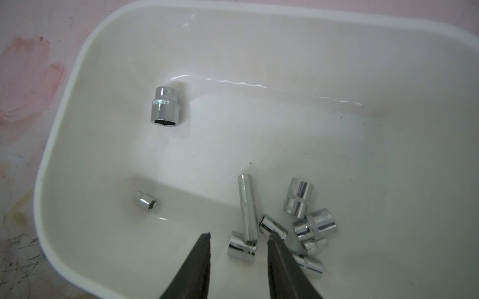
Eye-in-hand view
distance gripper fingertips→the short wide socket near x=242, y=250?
~6.0 centimetres.
